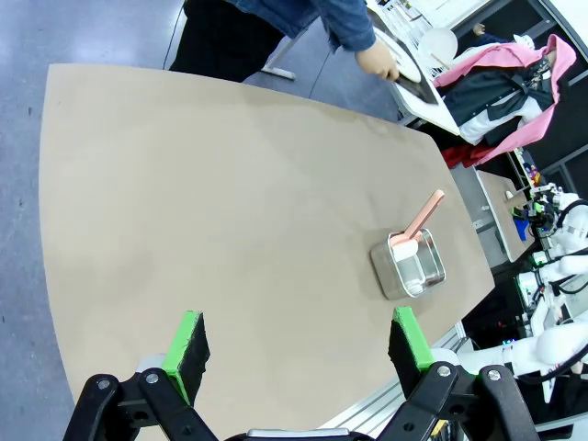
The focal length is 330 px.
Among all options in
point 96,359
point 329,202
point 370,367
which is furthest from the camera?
point 329,202

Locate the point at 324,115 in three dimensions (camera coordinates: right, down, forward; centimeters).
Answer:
(7.1, -24.9, 72.2)

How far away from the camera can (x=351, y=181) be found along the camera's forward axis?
680 millimetres

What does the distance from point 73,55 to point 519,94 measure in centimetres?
223.7

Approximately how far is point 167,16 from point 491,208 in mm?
2320

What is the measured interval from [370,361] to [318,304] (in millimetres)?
139

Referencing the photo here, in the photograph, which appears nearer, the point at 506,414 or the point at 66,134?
the point at 506,414

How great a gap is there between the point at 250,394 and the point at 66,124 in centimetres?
42.2

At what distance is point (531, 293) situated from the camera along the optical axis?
5.339ft

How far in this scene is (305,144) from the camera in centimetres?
63.6

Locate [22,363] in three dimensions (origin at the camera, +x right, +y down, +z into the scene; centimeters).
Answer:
(-87.1, 44.2, 74.8)

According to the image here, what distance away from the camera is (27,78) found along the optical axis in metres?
1.027

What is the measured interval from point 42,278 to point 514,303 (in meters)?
2.274

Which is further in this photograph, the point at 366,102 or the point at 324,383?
the point at 366,102

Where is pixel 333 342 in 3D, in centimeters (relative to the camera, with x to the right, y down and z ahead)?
(6.2, 17.7, 48.4)

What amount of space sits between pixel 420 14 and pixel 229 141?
12.602 feet

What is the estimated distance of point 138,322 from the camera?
1.085 ft

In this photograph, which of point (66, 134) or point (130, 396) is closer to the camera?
point (130, 396)

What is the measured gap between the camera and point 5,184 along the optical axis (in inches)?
34.91

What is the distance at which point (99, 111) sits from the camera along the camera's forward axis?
0.394m

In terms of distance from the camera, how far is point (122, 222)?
0.364 m

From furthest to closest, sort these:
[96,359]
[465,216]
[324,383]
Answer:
[465,216], [324,383], [96,359]

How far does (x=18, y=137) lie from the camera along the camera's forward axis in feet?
3.145
